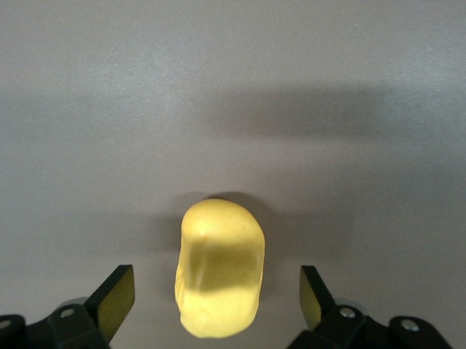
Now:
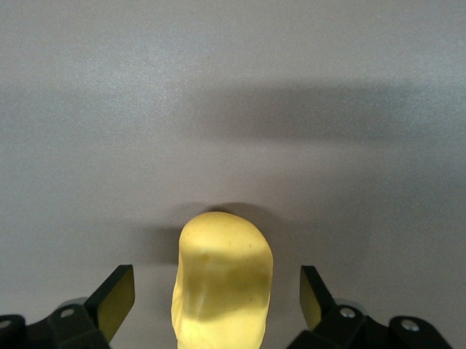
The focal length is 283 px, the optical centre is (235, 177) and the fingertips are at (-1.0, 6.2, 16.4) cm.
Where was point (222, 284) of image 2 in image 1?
[219, 261]
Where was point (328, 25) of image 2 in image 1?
[312, 33]
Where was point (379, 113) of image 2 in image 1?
[359, 110]
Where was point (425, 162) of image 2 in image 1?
[402, 154]
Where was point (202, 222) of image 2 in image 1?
[202, 207]
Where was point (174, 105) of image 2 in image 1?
[176, 105]
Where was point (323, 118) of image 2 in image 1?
[309, 116]
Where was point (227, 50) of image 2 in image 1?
[223, 55]
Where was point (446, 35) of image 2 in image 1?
[416, 42]
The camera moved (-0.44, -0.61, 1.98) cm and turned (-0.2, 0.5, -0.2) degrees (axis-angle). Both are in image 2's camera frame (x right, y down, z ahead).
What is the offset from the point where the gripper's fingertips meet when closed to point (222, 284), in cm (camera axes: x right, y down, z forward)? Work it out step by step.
In image 1: (219, 261)
Lens distortion: small
With the camera's turn undone = (219, 261) rotated by (0.2, -0.5, 0.2) degrees = (216, 260)
Disparity in y = 260 - 284 = -24 px
Pixels from centre = 260 - 177 = 83 px
Depth = (focal length * move down - pixels from centre * move ahead) / disparity = (283 * (-0.61) - 83 * 1.98) / (-24) = (-172.63 - 164.34) / (-24) = -336.97 / (-24) = 14.0 cm
Right of the camera = (x - centre x) * depth / focal length = (222 - 235) * 14.0 / 283 = -0.6 cm
Down from the camera = (y - centre y) * depth / focal length = (284 - 177) * 14.0 / 283 = 5.3 cm
Offset = (right, down, depth) - fingertips = (-0.6, 5.3, 14.0) - (-1.0, 6.2, 16.4) = (0.4, -0.9, -2.4) cm
Between the fingers? maybe
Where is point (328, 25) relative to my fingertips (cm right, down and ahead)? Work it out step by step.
In image 1: (312, 33)
Lens distortion: small
With the camera's turn undone = (312, 33) rotated by (0.2, -0.5, 0.2) degrees = (310, 32)
Disparity in x = 310 - 328 = -18 px
Pixels from centre = 310 - 235 = 75 px
Depth = (focal length * move right - pixels from centre * move ahead) / disparity = (283 * (-0.44) - 75 * 1.98) / (-18) = (-124.52 - 148.5) / (-18) = -273.02 / (-18) = 15.2 cm
Right of the camera = (x - centre x) * depth / focal length = (328 - 235) * 15.2 / 283 = 5.0 cm
Down from the camera = (y - centre y) * depth / focal length = (25 - 177) * 15.2 / 283 = -8.2 cm
Offset = (right, down, depth) - fingertips = (5.0, -8.2, 15.2) - (-1.0, 6.2, 16.4) = (6.0, -14.4, -1.2) cm
Between the fingers? no
